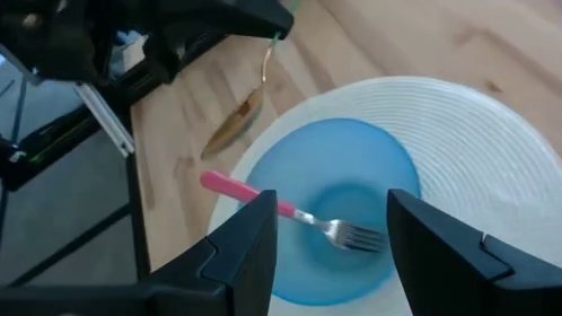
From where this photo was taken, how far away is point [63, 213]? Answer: 80.8 inches.
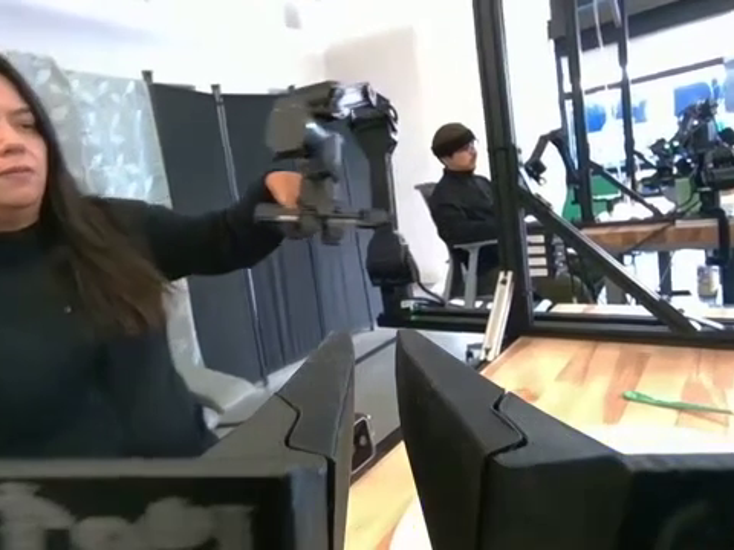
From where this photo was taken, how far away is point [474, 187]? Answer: 84.8 inches.
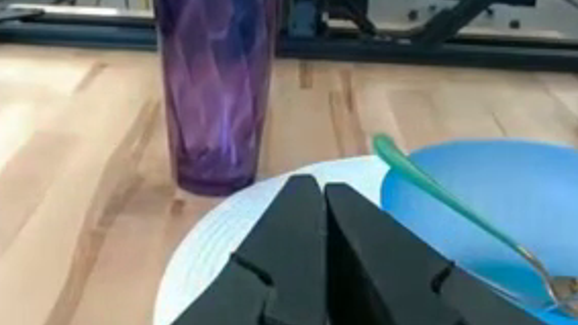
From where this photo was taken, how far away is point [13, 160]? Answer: 15.3 inches.
